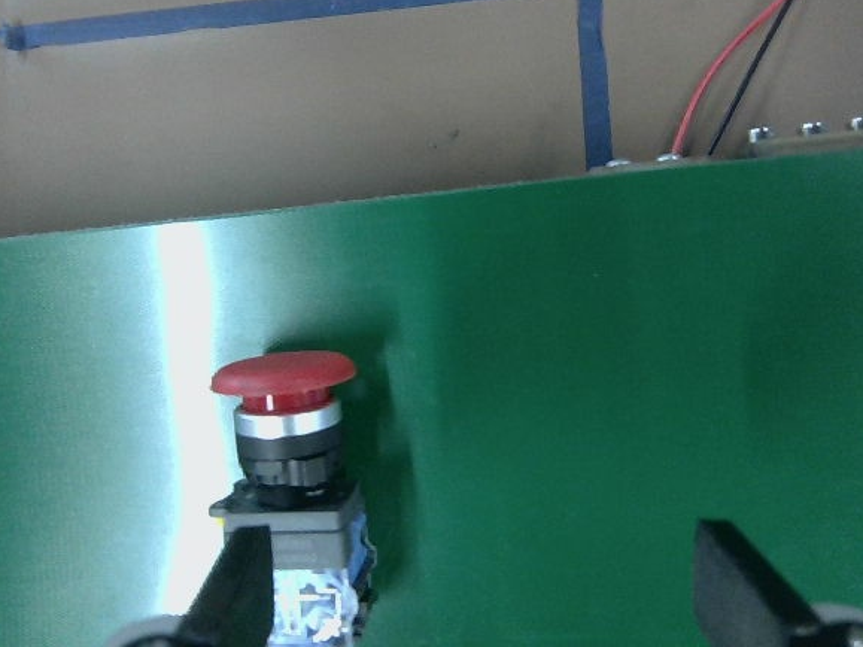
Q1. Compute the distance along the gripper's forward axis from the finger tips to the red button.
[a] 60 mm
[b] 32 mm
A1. b

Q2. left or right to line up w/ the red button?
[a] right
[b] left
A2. b

